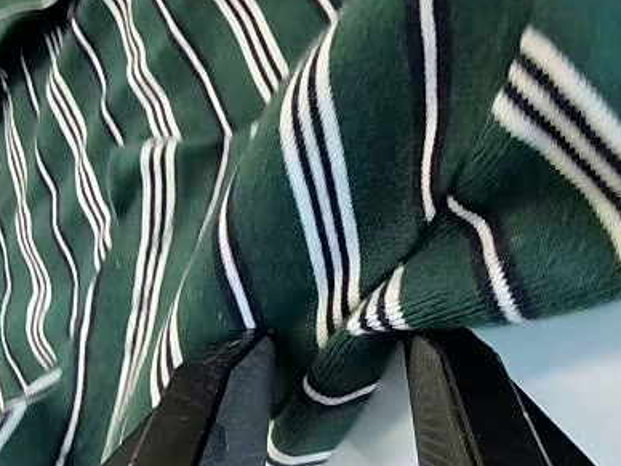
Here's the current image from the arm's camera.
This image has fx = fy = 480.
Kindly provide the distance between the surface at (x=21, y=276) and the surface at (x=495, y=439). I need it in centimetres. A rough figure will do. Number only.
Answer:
19
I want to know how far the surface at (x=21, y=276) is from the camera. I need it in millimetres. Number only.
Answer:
190
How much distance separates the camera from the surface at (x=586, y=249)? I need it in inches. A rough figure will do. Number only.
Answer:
3
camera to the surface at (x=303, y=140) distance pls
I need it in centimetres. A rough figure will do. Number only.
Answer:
9
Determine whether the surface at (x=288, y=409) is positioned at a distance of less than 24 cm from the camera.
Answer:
yes
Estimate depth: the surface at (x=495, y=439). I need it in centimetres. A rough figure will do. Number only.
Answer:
6
